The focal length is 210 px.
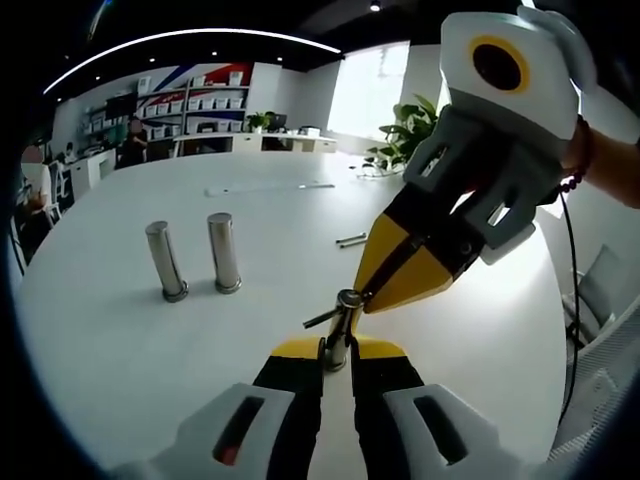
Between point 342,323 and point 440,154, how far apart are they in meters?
0.106

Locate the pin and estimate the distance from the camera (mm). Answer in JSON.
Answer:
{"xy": [342, 332], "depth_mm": 106}

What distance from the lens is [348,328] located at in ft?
0.343

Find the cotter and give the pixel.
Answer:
(320,318)

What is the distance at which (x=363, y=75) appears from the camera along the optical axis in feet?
9.941

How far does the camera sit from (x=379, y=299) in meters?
0.100

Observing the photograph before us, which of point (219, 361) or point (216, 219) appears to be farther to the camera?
point (216, 219)

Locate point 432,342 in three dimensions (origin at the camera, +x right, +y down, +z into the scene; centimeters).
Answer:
(8.4, 8.3, 15.1)

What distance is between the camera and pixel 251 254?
21.6 cm

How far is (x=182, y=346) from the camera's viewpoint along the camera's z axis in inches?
4.21

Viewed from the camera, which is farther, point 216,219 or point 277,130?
point 277,130

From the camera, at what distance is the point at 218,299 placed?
0.153 meters

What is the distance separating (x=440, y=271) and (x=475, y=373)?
12.5 cm

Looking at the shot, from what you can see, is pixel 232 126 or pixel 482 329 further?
pixel 232 126

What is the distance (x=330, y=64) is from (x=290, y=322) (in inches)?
216.06

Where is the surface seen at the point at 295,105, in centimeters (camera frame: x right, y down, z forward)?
(-101.5, -376.7, 482.4)

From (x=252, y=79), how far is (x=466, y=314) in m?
5.967

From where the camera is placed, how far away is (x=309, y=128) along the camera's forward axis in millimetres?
3670

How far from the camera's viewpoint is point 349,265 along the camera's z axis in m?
0.230
